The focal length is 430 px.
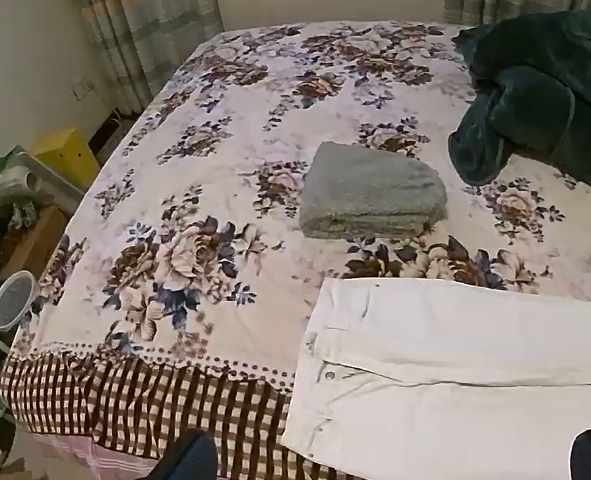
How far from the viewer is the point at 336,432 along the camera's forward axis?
0.64 m

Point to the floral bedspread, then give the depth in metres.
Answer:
(221, 180), 1.108 metres

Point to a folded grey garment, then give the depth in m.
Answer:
(372, 191), 0.865 m

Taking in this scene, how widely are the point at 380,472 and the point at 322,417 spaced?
13.4 centimetres

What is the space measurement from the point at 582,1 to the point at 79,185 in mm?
2407

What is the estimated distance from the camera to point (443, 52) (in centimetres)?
139.1

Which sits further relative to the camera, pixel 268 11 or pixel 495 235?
pixel 268 11

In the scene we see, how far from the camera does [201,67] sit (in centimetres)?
164.6

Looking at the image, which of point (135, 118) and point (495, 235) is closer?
point (495, 235)

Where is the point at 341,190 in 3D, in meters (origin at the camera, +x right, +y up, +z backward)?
(0.093, 0.103, -0.880)

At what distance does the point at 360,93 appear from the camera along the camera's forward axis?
1.28 meters

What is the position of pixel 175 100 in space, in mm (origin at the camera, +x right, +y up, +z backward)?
(-466, 528, -1523)

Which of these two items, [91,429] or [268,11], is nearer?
[91,429]

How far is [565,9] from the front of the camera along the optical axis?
142.8 centimetres

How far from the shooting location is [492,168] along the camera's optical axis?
0.96 m

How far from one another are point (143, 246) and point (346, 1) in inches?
58.35

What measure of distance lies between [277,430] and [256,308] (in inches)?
9.74

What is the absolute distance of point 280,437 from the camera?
0.66 meters

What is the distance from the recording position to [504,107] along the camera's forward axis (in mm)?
918
